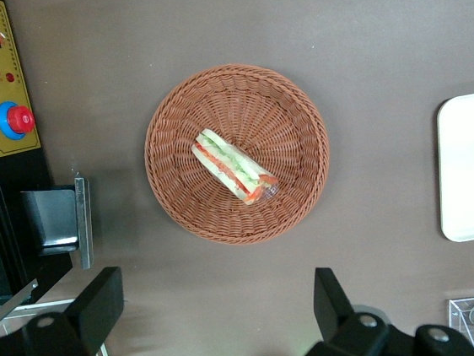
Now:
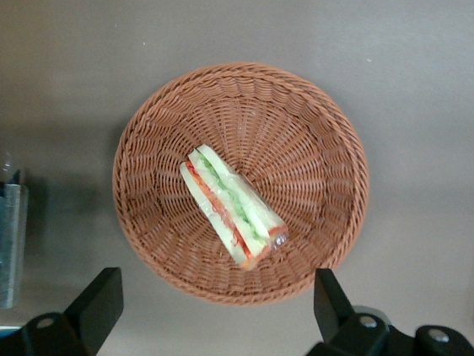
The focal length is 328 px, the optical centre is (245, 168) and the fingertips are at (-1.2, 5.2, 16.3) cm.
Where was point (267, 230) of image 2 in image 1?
[258, 175]
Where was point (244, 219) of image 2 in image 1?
[241, 170]
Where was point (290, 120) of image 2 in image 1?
[264, 100]
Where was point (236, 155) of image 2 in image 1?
[230, 132]
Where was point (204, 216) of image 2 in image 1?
[214, 179]
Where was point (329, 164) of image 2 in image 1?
[298, 127]
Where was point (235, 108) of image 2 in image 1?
[223, 99]
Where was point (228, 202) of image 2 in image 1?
[229, 162]
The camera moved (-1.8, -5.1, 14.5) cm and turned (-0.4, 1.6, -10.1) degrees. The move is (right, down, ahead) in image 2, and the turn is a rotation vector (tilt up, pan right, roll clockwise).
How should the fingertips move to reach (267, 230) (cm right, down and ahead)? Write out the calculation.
Same point in image 1: (258, 175)
Lens distortion: small
Corrected for the turn = (258, 175) rotated by (0.4, -1.6, 10.1) degrees = (248, 174)
Parallax in y = 174 - 230 = -56 px
Pixels from centre = 174 - 168 = 6 px
Depth = (focal length × move down - pixels from centre × move ahead) / parallax = (328 × (-5.1) - 6 × 14.5) / (-56) = (-1672.8 - 87) / (-56) = -1759.8 / (-56) = 31.4 cm
Right of the camera = (x - centre x) × depth / focal length = (267 - 245) × 31.4 / 328 = 2.1 cm
Down from the camera = (y - centre y) × depth / focal length = (230 - 168) × 31.4 / 328 = 5.9 cm
From the fingertips = (right, down, depth) - fingertips = (2.1, 5.9, 31.4) - (-1.2, 5.2, 16.3) = (3.3, 0.7, 15.1) cm
Would closing now pinch that exact spot? no
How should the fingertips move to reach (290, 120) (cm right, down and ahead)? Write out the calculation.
Same point in image 1: (264, 100)
Lens distortion: small
Corrected for the turn = (264, 100) rotated by (0.4, -1.6, 10.1) degrees = (267, 101)
Parallax in x = 267 - 290 = -23 px
Pixels from centre = 267 - 245 = 22 px
Depth = (focal length × move right - pixels from centre × move ahead) / parallax = (328 × (-1.8) - 22 × 14.5) / (-23) = (-590.4 - 319) / (-23) = -909.4 / (-23) = 39.5 cm
Right of the camera = (x - centre x) × depth / focal length = (290 - 245) × 39.5 / 328 = 5.4 cm
Down from the camera = (y - centre y) × depth / focal length = (120 - 168) × 39.5 / 328 = -5.8 cm
From the fingertips = (right, down, depth) - fingertips = (5.4, -5.8, 39.5) - (-1.2, 5.2, 16.3) = (6.6, -11.0, 23.2) cm
Would closing now pinch that exact spot? no
